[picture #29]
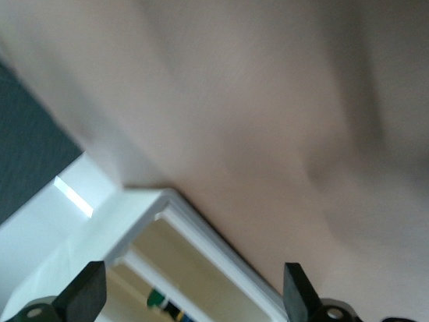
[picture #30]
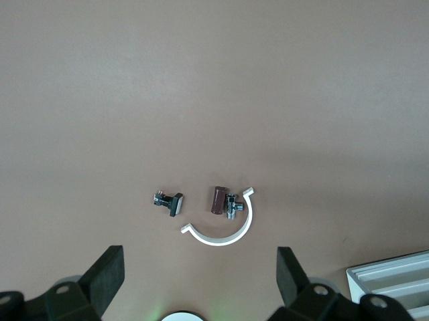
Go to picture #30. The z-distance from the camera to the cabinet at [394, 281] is 24.2 inches.
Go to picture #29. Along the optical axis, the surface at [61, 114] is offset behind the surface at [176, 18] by 15.4 inches.
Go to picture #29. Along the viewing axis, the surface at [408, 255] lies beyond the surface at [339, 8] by 2.4 inches.
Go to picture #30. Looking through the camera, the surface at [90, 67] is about 22.3 inches away.
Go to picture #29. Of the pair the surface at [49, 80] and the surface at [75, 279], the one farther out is the surface at [49, 80].
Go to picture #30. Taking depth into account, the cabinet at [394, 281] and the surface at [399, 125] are 14.6 inches apart.
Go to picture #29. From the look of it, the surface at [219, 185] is 9.8 inches from the camera.
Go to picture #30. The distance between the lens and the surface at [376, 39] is 21.5 inches.
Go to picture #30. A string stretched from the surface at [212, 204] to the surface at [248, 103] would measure 9.6 inches.
